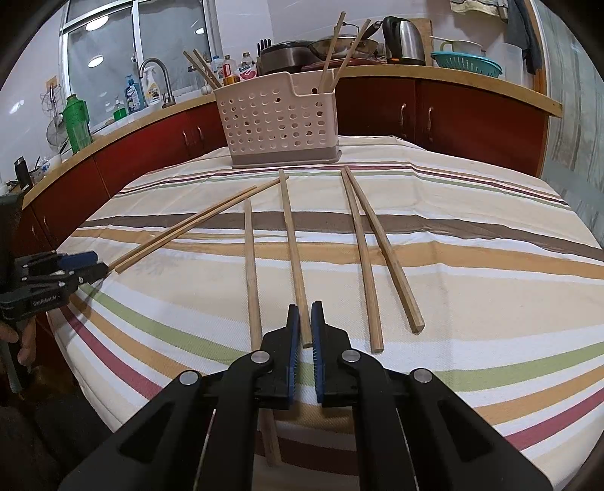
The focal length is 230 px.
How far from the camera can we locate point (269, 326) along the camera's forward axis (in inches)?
5.07

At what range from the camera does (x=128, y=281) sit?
0.177m

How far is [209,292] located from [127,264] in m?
0.131

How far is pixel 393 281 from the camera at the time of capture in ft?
0.462

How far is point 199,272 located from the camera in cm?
17.4

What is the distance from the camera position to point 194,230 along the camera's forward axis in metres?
0.226

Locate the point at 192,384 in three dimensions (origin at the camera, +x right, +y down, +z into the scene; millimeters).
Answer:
(-36, 42, 60)

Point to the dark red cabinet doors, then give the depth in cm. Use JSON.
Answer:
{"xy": [453, 117], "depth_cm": 43.0}

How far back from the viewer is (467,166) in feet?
0.934

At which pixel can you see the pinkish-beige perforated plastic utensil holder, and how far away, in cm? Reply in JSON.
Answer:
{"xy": [278, 121], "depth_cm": 29.3}

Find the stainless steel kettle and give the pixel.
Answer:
(404,38)

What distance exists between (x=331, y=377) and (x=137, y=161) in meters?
0.938

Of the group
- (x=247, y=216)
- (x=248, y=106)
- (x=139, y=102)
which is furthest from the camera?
(x=139, y=102)

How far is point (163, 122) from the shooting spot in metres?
0.649

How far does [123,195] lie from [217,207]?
1.283ft

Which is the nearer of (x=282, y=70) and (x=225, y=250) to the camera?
(x=225, y=250)

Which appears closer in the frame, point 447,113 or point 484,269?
point 484,269

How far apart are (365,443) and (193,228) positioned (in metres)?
0.242

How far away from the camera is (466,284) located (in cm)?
12.7

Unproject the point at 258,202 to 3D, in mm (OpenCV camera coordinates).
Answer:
(-51, -58, 250)
